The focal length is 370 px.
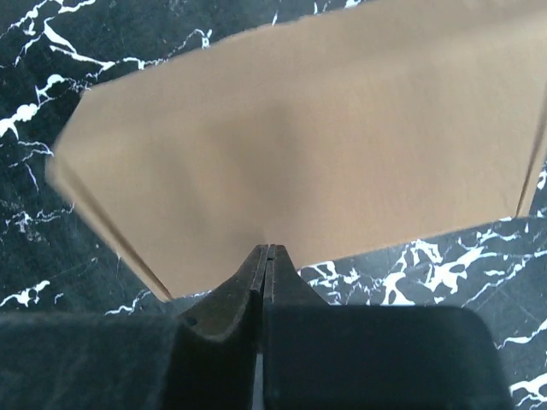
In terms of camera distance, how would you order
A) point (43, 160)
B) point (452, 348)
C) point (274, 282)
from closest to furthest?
point (452, 348) → point (274, 282) → point (43, 160)

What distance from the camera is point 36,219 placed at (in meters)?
0.23

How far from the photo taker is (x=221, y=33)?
203 millimetres

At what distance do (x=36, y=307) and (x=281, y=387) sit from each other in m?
0.27

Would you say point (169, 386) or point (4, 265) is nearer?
point (169, 386)

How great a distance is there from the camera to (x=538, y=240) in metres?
0.21

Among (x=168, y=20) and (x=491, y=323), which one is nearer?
(x=168, y=20)

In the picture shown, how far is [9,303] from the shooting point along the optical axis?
0.807ft

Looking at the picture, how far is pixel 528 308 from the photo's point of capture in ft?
0.73

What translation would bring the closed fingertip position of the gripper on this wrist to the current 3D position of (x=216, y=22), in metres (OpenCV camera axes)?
(-0.028, -0.118, 0.052)

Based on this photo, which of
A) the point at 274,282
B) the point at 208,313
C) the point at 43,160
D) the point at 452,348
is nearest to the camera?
the point at 452,348

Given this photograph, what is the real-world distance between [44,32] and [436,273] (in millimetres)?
265

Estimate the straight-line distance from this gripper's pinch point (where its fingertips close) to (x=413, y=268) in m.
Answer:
0.12

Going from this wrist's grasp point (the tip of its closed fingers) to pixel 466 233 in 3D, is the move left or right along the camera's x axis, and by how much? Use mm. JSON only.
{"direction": "right", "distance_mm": 117}

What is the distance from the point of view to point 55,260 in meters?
0.24

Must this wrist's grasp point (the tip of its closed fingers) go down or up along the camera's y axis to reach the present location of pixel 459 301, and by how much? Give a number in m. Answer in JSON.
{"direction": "down", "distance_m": 0.041}

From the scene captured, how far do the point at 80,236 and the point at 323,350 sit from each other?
9.31 inches

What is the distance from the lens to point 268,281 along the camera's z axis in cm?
10.1

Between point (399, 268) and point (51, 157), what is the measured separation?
8.62 inches

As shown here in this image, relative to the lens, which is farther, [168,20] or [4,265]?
[4,265]

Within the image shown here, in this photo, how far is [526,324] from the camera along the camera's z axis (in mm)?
225

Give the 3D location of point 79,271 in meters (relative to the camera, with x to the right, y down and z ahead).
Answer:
(-0.123, 0.042, 0.238)

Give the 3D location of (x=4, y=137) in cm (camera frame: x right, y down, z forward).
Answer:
(-15.9, -4.0, 22.3)

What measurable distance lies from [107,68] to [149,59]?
0.03m

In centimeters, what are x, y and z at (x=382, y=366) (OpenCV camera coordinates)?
(0.9, 1.3, 3.0)

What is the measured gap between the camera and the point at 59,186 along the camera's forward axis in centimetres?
22.7
